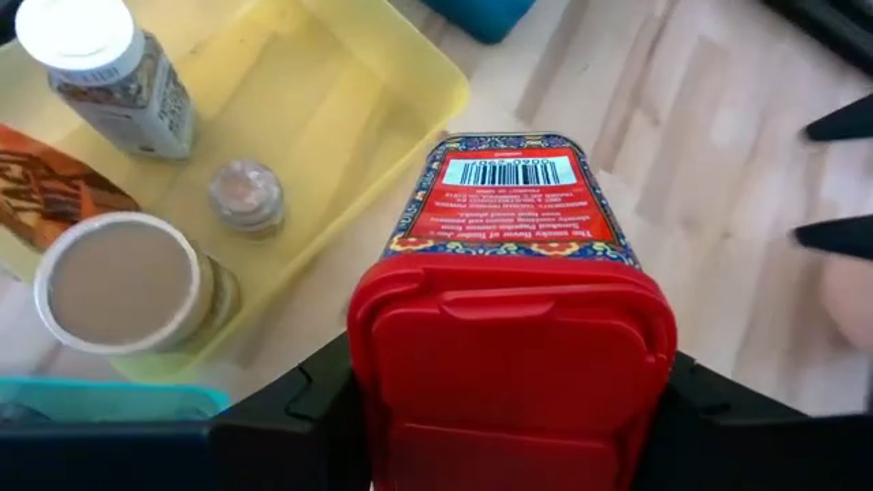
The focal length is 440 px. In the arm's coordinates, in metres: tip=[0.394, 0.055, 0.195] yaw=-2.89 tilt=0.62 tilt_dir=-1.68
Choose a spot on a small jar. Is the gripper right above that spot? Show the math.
Small jar: pixel (247, 198)
Going straight down, the gripper lands at: (480, 326)
Error right in the image ≈ -0.085 m
Error up in the image ≈ 0.076 m
Image right, in the arm's axes = (cos(yaw), sin(yaw)) = (cos(-2.89), sin(-2.89)) = (-0.969, -0.249)
Image up, in the arm's axes = (-sin(yaw), cos(yaw)) = (0.249, -0.969)
Move = error right × image right + error up × image up = -0.085 × (-0.969, -0.249) + 0.076 × (0.249, -0.969) = (0.101, -0.052) m
Goal = tip + move = (0.394, 0.055) + (0.101, -0.052) = (0.495, 0.003) m
Distance to move = √(0.101² + (-0.052)²) = 0.114 m
Lined up (within 0.02 m)? 0.114 ≥ 0.02, so no
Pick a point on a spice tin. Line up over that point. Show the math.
Spice tin: pixel (512, 232)
Going straight down, the gripper lands at: (480, 326)
Error right in the image ≈ -0.008 m, after correcting for the viewing angle (in raw pixels, the point is right of the landing spot)
Error up in the image ≈ 0.012 m
Image right, in the arm's axes = (cos(yaw), sin(yaw)) = (cos(-2.89), sin(-2.89)) = (-0.969, -0.249)
Image up, in the arm's axes = (-sin(yaw), cos(yaw)) = (0.249, -0.969)
Move = error right × image right + error up × image up = -0.008 × (-0.969, -0.249) + 0.012 × (0.249, -0.969) = (0.011, -0.010) m
Goal = tip + move = (0.394, 0.055) + (0.011, -0.010) = (0.405, 0.045) m
Distance to move = √(0.011² + (-0.010)²) = 0.015 m
Lined up before the move (within 0.02 m)? 0.015 < 0.02, so yes
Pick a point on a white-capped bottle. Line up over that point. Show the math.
White-capped bottle: pixel (116, 74)
Going straight down, the gripper lands at: (480, 326)
Error right in the image ≈ -0.139 m
Error up in the image ≈ 0.119 m
Image right, in the arm's axes = (cos(yaw), sin(yaw)) = (cos(-2.89), sin(-2.89)) = (-0.969, -0.249)
Image up, in the arm's axes = (-sin(yaw), cos(yaw)) = (0.249, -0.969)
Move = error right × image right + error up × image up = -0.139 × (-0.969, -0.249) + 0.119 × (0.249, -0.969) = (0.164, -0.081) m
Goal = tip + move = (0.394, 0.055) + (0.164, -0.081) = (0.558, -0.026) m
Distance to move = √(0.164² + (-0.081)²) = 0.183 m
Lined up before the move (within 0.02 m)? 0.183 ≥ 0.02, so no
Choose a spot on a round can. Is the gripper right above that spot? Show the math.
Round can: pixel (124, 288)
Going straight down, the gripper lands at: (480, 326)
Error right in the image ≈ -0.118 m
Error up in the image ≈ 0.018 m
Image right, in the arm's axes = (cos(yaw), sin(yaw)) = (cos(-2.89), sin(-2.89)) = (-0.969, -0.249)
Image up, in the arm's axes = (-sin(yaw), cos(yaw)) = (0.249, -0.969)
Move = error right × image right + error up × image up = -0.118 × (-0.969, -0.249) + 0.018 × (0.249, -0.969) = (0.119, 0.012) m
Goal = tip + move = (0.394, 0.055) + (0.119, 0.012) = (0.513, 0.067) m
Distance to move = √(0.119² + 0.012²) = 0.120 m
Lined up (within 0.02 m)? 0.120 ≥ 0.02, so no
